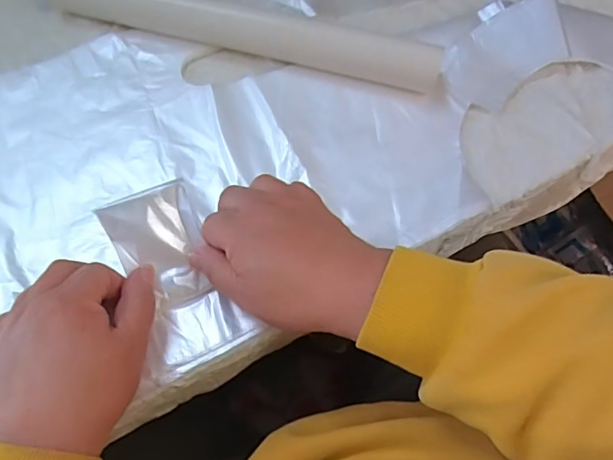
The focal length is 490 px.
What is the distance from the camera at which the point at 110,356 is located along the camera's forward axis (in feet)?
0.933

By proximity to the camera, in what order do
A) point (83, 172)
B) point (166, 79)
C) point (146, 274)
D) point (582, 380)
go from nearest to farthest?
point (582, 380) → point (146, 274) → point (83, 172) → point (166, 79)

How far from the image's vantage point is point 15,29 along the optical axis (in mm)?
446

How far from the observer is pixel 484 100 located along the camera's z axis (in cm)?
43.0

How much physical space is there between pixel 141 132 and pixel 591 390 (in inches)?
13.89

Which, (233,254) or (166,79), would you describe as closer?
(233,254)

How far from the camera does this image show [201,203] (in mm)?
382

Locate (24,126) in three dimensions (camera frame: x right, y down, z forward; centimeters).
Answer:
(-23.3, -8.5, 39.8)

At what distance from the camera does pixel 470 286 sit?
0.268m

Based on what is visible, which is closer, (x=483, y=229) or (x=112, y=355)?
(x=112, y=355)

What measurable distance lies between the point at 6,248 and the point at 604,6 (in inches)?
22.46

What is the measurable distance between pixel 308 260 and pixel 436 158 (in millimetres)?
167

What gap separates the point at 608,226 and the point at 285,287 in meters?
0.566

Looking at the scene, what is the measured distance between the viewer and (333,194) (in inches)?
15.34

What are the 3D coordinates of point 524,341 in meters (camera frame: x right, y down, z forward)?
(0.107, 0.055, 0.247)

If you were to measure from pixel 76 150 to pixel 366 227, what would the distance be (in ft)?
0.790

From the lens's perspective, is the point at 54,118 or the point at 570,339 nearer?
the point at 570,339

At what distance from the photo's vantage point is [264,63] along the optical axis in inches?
17.15

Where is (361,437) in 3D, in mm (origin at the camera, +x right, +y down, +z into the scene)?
(38, 145, 347)

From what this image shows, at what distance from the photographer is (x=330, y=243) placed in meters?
0.307

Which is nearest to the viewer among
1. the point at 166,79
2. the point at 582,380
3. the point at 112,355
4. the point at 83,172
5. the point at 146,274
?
the point at 582,380

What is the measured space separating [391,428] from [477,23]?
0.356 meters

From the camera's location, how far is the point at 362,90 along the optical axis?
16.73 inches
